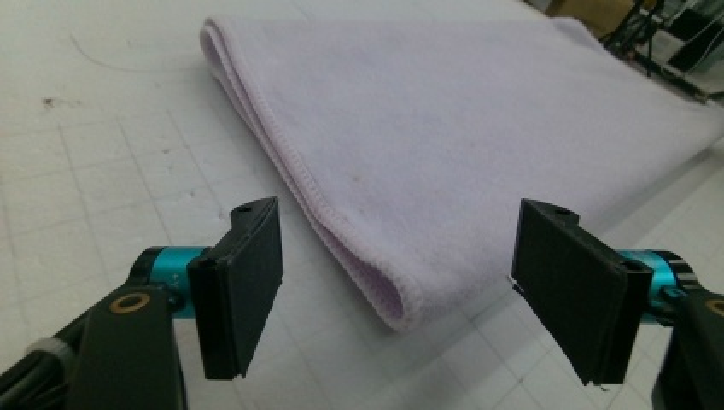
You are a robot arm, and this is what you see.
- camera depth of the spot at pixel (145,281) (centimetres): 7.2
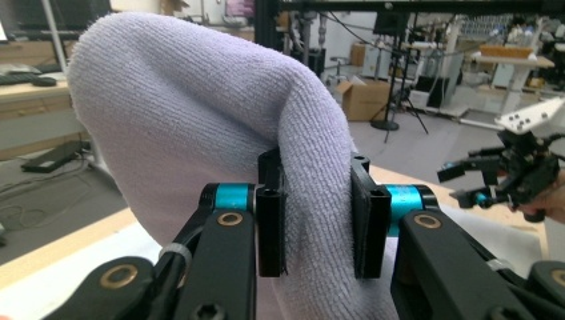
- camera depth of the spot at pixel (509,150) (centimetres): 39.3
